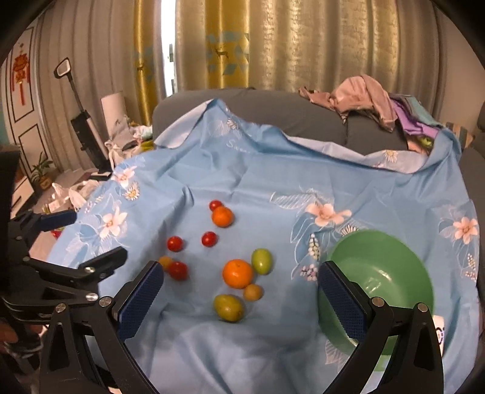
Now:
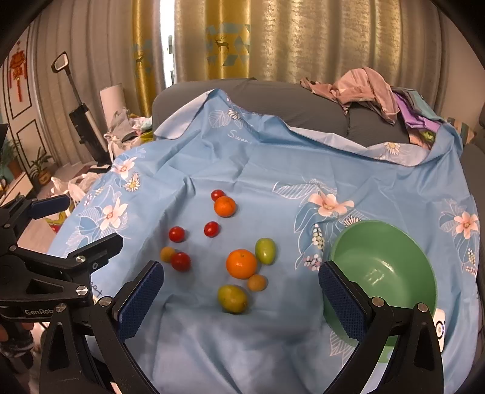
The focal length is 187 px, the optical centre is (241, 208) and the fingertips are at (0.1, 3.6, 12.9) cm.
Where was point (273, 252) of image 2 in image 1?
[269, 262]
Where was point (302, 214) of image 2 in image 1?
[299, 224]
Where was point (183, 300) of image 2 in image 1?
[180, 308]
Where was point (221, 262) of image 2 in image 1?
[217, 271]
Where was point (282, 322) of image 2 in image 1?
[277, 330]
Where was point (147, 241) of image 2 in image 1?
[145, 250]
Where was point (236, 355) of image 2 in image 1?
[231, 363]
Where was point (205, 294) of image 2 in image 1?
[201, 303]
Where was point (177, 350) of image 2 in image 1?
[172, 357]
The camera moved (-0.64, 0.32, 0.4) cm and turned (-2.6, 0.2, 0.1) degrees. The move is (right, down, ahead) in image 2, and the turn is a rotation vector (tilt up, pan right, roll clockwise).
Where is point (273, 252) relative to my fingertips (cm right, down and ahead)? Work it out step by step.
Same point in image 1: (269, 262)
Lens distortion: small
With the camera's turn undone = (269, 262) rotated by (2.6, -0.2, -0.1) degrees = (268, 253)
Parallax in x = 268 − 273 = -5 px, too small to triangulate
Depth ≈ 27.9 cm
Right of the camera ≈ 5.0 cm
Down from the camera ≈ 6.8 cm
Offset = (right, down, depth) − fingertips = (5.0, 6.8, 27.9) − (0.1, 3.6, 12.9) = (4.9, 3.2, 15.0) cm
Is that point where the fingertips would close? no
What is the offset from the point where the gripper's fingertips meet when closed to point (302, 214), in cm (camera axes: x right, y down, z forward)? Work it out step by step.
Same point in image 1: (299, 224)
Lens distortion: small
With the camera's turn undone = (299, 224) rotated by (2.6, -0.2, -0.1) degrees = (298, 215)
Parallax in x = 298 − 302 = -4 px, too small to triangulate
Depth ≈ 34.5 cm
Right of the camera ≈ 11.7 cm
Down from the camera ≈ 1.2 cm
Offset = (right, down, depth) − fingertips = (11.7, 1.2, 34.5) − (0.1, 3.6, 12.9) = (11.6, -2.4, 21.6) cm
Is that point where the fingertips would close? no
